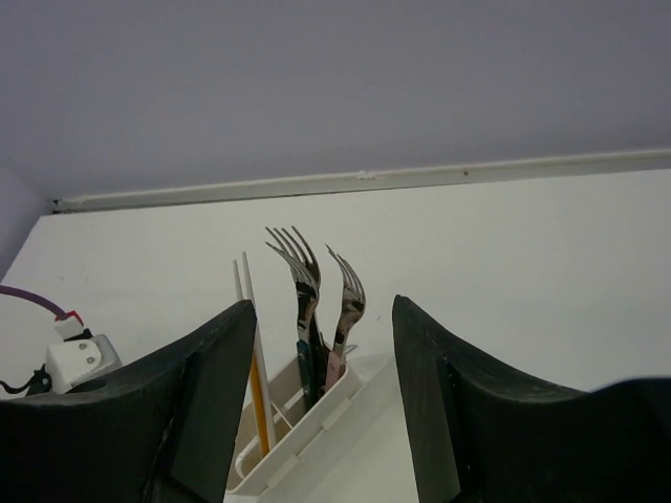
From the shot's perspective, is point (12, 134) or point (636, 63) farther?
point (12, 134)

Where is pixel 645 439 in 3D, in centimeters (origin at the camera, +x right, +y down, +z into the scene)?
(2.4, 1.5, 3.2)

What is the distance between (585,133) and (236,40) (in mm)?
435

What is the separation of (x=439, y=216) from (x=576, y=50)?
8.93 inches

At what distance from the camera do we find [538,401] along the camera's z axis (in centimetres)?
4.2

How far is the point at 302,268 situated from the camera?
29.6 cm

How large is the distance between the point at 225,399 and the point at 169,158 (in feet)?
2.025

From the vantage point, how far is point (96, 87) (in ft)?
1.783

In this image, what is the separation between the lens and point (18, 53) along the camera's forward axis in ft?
1.680

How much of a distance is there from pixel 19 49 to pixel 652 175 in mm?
785

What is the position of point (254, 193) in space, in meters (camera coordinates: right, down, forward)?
(-0.131, -0.096, 0.654)

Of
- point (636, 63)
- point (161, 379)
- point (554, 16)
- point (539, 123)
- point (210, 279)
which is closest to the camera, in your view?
point (161, 379)

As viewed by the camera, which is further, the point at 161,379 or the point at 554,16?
the point at 554,16

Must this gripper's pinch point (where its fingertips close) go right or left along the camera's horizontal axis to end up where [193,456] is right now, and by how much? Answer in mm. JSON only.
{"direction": "left", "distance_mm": 25}

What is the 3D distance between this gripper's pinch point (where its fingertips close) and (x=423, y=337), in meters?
0.053

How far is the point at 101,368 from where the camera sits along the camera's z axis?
0.358 metres

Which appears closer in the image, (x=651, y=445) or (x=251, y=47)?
(x=651, y=445)

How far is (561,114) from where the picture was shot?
0.493 metres

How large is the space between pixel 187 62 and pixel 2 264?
1.710 ft

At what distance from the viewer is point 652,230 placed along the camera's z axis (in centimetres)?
45.1

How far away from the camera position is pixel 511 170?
0.552 m

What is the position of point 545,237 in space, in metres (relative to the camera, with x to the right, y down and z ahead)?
(0.242, -0.020, 0.479)

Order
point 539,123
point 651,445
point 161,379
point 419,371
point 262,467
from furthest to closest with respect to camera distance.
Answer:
1. point 539,123
2. point 262,467
3. point 419,371
4. point 161,379
5. point 651,445

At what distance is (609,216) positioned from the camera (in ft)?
1.550

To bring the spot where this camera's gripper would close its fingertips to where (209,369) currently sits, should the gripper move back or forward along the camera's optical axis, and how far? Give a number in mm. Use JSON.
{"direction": "back", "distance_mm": 52}

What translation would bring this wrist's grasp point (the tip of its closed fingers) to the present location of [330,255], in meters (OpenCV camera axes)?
(-0.004, -0.018, 0.393)

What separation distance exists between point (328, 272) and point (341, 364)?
0.221 m
